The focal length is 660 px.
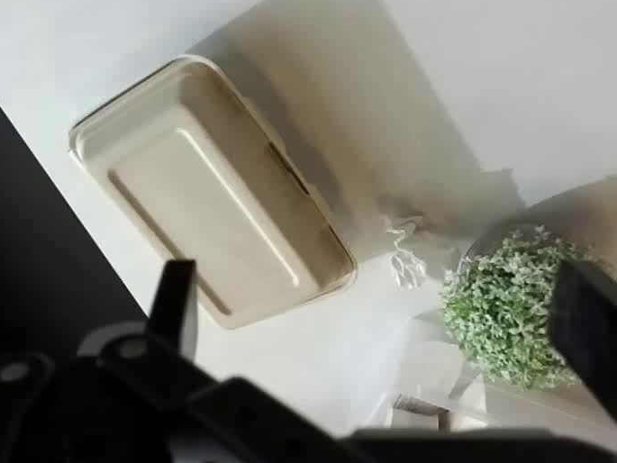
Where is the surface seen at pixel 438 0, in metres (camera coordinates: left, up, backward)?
(-0.087, 0.157, -0.458)

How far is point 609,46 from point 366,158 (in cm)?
18.4

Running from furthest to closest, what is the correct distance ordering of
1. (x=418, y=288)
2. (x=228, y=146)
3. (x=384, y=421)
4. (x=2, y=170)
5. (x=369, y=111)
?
(x=2, y=170) > (x=384, y=421) > (x=418, y=288) > (x=369, y=111) > (x=228, y=146)

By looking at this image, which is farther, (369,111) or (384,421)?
(384,421)

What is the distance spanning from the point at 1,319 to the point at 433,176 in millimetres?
973

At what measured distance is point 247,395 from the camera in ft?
0.313

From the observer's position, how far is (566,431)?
628 mm

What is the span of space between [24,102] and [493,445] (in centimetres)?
53.6

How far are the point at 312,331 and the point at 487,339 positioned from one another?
21.7cm

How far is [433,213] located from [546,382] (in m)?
0.155

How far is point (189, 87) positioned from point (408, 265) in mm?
241

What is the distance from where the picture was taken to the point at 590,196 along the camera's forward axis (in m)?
0.536

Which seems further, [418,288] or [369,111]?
[418,288]

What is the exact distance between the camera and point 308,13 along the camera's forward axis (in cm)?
47.2

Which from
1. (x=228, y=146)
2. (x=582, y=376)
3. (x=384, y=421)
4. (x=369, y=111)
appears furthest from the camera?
(x=384, y=421)

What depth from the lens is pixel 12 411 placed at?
9.5 centimetres

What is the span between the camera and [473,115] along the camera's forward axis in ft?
1.661

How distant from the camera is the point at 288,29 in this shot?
0.480 meters

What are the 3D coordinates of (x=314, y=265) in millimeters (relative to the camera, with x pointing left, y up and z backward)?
(-4, -26, -514)

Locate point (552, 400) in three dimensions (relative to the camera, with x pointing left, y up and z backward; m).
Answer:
(-0.228, -0.159, -0.651)

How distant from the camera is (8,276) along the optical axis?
3.734ft

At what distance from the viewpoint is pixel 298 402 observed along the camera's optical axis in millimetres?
724
